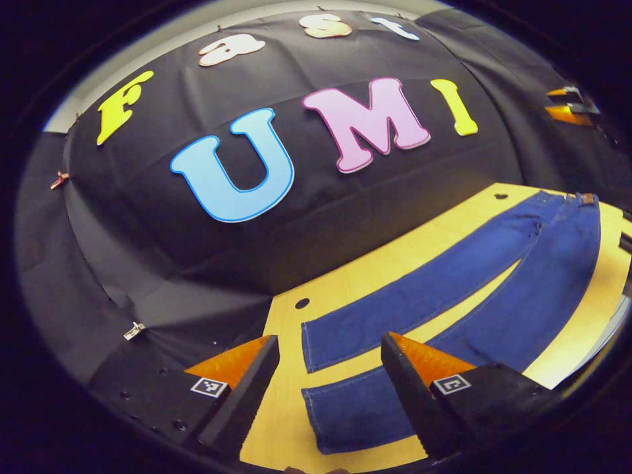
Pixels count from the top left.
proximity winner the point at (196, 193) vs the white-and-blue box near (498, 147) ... No white-and-blue box visible
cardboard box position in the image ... Not in frame
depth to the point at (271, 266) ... 0.70 meters
